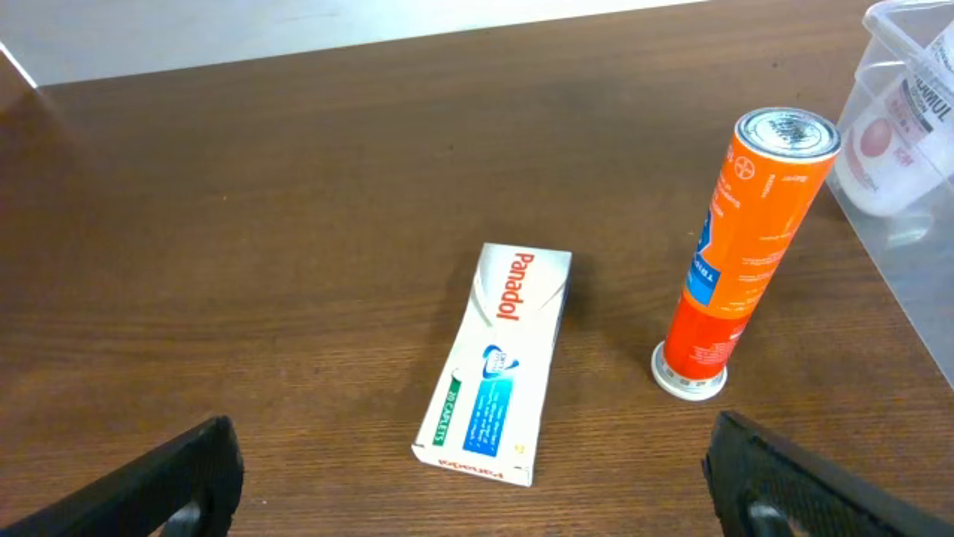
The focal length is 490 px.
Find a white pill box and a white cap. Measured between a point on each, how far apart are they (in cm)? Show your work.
White pill box: at (479, 433), depth ~ 20.3 cm
White cap: at (693, 390), depth ~ 22.7 cm
Offset across the image ~ 10.2 cm
Depth offset = 22.7 - 20.3 = 2.4 cm
Distance = sqrt(offset across the image**2 + depth offset**2) = sqrt(10.2**2 + 2.4**2) = 10.5 cm
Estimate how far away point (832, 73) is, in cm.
40.7
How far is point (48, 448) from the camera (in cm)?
25.2
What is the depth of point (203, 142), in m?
0.455
